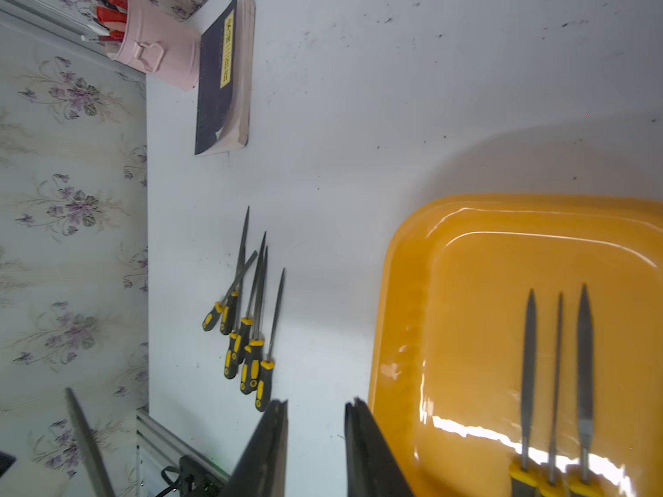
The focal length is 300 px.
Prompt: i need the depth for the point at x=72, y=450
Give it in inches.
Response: 21.8 inches

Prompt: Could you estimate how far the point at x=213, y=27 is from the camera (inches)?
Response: 17.6 inches

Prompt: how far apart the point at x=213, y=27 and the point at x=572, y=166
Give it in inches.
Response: 19.6 inches

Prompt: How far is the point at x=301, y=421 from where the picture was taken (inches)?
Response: 13.6 inches

